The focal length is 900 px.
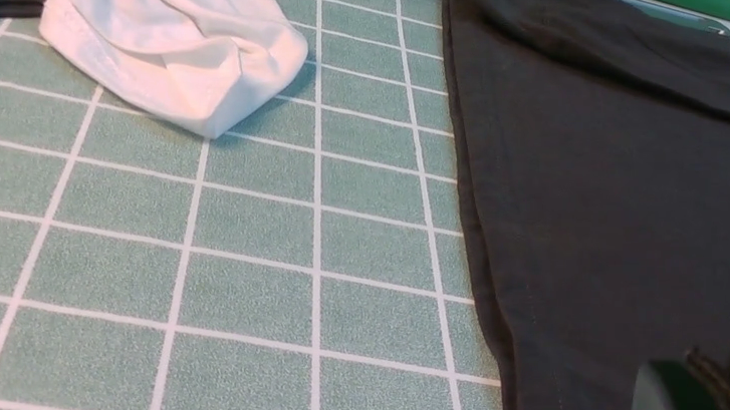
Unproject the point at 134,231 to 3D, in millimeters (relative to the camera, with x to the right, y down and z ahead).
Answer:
(-80, 9, 315)

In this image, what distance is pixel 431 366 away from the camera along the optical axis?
31.1 centimetres

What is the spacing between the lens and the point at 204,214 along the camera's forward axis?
333 mm

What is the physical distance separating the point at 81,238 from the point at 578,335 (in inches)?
7.25

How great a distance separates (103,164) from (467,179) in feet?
0.512

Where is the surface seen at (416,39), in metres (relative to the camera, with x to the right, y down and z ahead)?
(0.028, -0.091, 0.499)

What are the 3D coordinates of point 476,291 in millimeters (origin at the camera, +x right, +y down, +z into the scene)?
(43, 33, 346)

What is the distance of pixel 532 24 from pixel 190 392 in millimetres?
339

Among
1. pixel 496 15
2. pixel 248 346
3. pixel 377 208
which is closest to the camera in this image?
pixel 248 346

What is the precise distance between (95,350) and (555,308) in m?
0.173

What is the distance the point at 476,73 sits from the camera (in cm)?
48.2

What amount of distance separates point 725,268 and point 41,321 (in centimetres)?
29.2

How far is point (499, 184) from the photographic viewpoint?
1.334 feet

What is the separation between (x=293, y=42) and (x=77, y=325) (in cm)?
19.6

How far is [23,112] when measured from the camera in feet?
1.133

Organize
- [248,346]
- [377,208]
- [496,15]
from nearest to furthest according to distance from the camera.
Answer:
[248,346]
[377,208]
[496,15]

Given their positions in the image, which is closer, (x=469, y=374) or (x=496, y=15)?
(x=469, y=374)

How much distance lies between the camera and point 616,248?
1.304ft

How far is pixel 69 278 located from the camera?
0.290 meters

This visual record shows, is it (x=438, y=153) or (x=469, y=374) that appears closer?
(x=469, y=374)

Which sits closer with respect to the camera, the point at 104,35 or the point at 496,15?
the point at 104,35

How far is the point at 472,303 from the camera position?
34.3 cm

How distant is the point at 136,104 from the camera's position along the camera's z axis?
364mm
